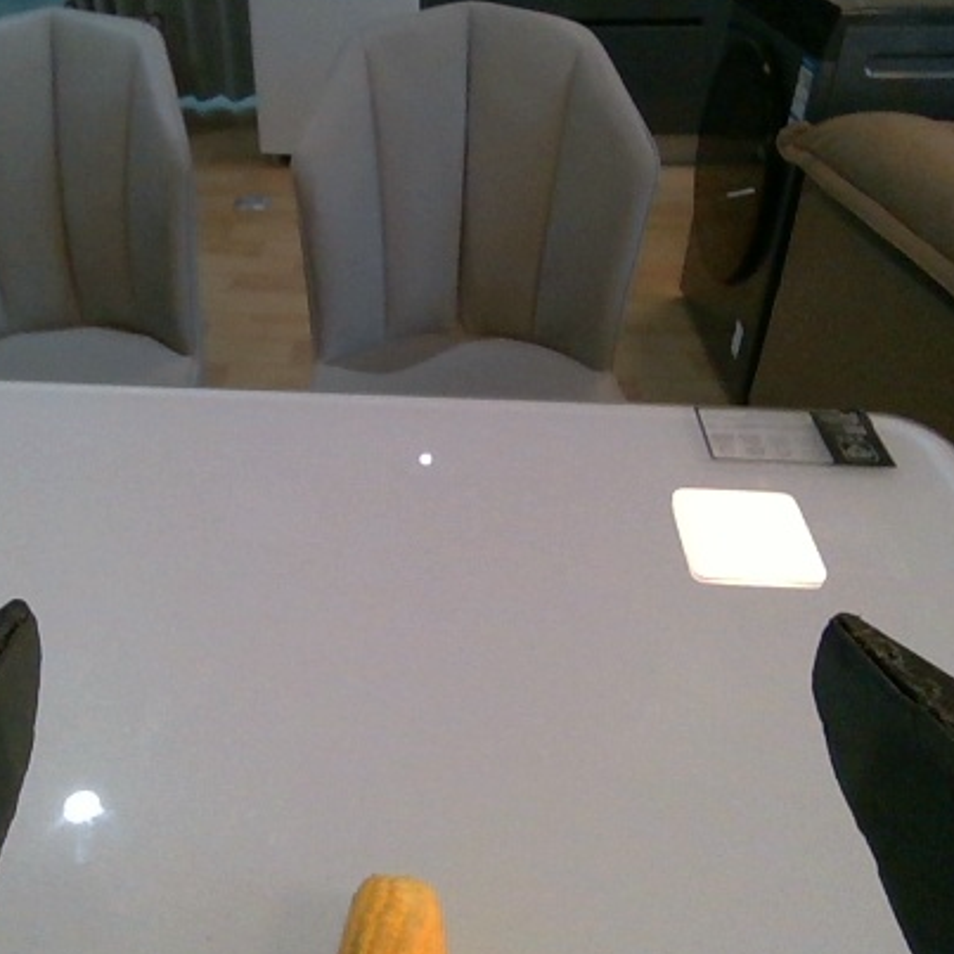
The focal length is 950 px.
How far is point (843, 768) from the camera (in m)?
0.10
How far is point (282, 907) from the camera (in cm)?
42.2
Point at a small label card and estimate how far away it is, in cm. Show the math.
Position in the image: (739, 432)
Endpoints: (703, 434), (878, 438)
Size in pixels = sqrt((878 - 703)^2 + (438 - 434)^2) = 175 px
Actual size: about 13.8 cm
Distance = focal length * actual size / size in pixels = 950 * 13.8 / 175 = 74.9 cm
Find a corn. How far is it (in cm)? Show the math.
Position in the image: (391, 945)
Endpoints: (344, 931), (443, 931)
Size in pixels = 443 - 344 = 99 px
Actual size: about 3.9 cm
Distance = focal length * actual size / size in pixels = 950 * 3.9 / 99 = 37.4 cm
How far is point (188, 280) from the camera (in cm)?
135.3
